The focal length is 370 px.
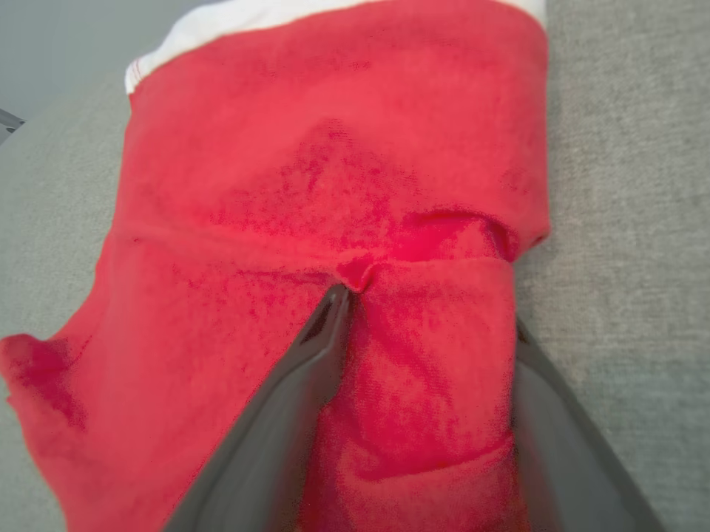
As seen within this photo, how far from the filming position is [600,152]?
0.08 meters

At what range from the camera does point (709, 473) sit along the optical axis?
0.190ft

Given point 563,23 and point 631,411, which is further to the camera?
point 563,23

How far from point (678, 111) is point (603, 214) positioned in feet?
0.10

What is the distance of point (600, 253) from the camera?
0.08 metres

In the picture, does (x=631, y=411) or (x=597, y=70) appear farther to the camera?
(x=597, y=70)

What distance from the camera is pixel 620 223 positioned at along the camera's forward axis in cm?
7.6

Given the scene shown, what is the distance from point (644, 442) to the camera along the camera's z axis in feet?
0.21

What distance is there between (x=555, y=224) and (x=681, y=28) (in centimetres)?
6.0

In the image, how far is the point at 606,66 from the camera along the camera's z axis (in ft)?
0.28

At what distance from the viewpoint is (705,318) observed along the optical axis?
2.51 inches

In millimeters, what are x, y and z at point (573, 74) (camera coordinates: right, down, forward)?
(59, -53, 91)

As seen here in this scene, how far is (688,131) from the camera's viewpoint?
0.237 feet

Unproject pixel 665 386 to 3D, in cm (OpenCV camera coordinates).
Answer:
(6.3, 2.5, 6.5)

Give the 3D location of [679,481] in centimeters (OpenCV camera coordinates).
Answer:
(6.2, 4.1, 6.0)

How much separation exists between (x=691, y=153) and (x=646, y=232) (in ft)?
0.07

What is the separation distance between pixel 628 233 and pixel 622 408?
0.04 m

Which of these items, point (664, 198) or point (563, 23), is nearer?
point (664, 198)

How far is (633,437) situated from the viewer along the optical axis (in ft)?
0.22

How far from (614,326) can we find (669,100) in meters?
0.06

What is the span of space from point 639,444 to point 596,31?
105 mm
